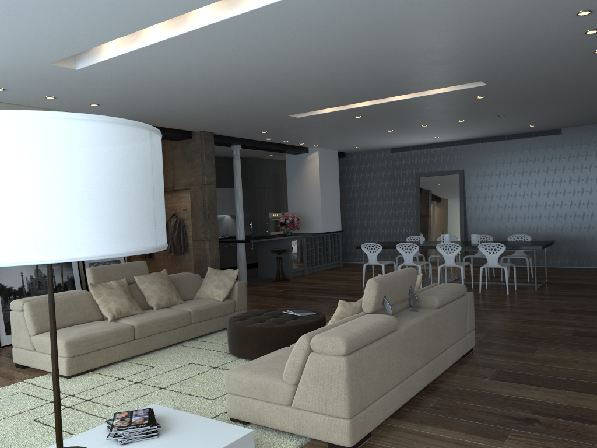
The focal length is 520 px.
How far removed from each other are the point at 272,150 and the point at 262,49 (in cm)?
702

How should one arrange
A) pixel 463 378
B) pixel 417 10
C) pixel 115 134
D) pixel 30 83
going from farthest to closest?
1. pixel 30 83
2. pixel 463 378
3. pixel 417 10
4. pixel 115 134

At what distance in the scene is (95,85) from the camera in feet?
19.2

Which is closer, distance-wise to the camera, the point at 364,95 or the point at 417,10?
the point at 417,10

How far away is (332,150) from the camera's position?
42.7 ft

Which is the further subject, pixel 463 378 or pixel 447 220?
pixel 447 220

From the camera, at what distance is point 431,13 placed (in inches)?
163

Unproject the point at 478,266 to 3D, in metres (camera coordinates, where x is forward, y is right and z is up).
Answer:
(11.99, 4.19, -0.99)

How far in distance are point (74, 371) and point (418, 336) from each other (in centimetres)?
316

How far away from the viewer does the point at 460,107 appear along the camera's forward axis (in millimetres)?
8209

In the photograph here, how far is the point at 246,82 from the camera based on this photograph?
6.04 m

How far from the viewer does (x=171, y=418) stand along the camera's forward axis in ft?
10.8

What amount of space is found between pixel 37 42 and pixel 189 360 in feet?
10.6

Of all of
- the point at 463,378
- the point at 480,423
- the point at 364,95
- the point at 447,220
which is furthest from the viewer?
the point at 447,220

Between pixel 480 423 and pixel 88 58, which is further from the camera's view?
pixel 88 58

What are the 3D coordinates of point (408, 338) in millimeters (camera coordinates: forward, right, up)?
(3774, 802, -832)

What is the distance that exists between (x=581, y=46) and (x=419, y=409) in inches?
158

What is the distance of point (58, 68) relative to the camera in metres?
5.16

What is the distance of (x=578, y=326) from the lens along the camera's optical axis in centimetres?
591

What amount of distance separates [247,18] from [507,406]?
3503 millimetres

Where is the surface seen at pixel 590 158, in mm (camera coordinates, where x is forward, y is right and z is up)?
(10821, 6107, 1361)

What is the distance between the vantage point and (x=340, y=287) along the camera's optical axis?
980 centimetres

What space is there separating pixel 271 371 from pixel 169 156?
7118 mm
